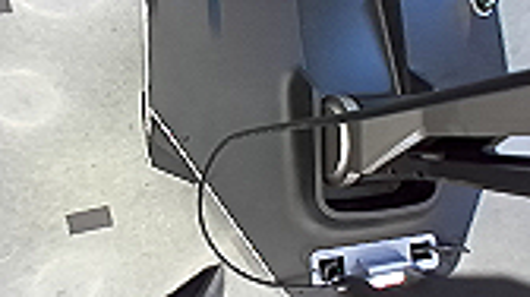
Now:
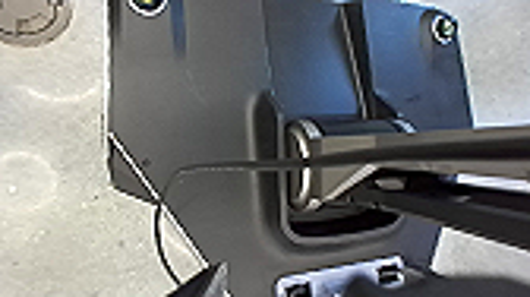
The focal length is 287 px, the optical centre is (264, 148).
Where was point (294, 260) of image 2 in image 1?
[329, 235]
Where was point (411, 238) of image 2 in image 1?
[446, 216]
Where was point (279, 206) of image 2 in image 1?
[314, 182]
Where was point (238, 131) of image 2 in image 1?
[272, 107]
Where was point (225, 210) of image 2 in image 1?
[261, 184]
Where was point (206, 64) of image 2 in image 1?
[241, 40]
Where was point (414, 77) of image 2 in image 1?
[451, 52]
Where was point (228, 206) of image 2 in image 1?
[264, 181]
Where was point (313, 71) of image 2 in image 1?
[346, 47]
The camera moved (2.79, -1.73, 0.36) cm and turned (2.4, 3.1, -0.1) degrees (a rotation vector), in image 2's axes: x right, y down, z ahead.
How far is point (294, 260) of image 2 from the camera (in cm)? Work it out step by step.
In image 1: (329, 235)
Lens distortion: small
Without the rotation = (329, 235) rotated by (-2.4, -3.1, 0.1) degrees = (313, 247)
Shift in x = 313 - 294 = 19 px
Pixels from centre = 313 - 264 = 49 px
Depth = (focal length * move right - pixels from centre * move ahead) / shift = (287 * 2.79 - 49 * 0.36) / 19 = (800.73 - 17.64) / 19 = 783.09 / 19 = 41.2 cm
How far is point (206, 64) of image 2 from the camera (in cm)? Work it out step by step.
In image 1: (241, 40)
Lens distortion: small
Without the rotation = (241, 40) rotated by (-2.4, -3.1, 0.1) degrees = (226, 53)
Shift in x = 226 - 206 = 20 px
Pixels from centre = 226 - 264 = -38 px
Depth = (focal length * move right - pixels from centre * move ahead) / shift = (287 * 2.79 - (-38) * 0.36) / 20 = (800.73 - (-13.68)) / 20 = 814.41 / 20 = 40.7 cm
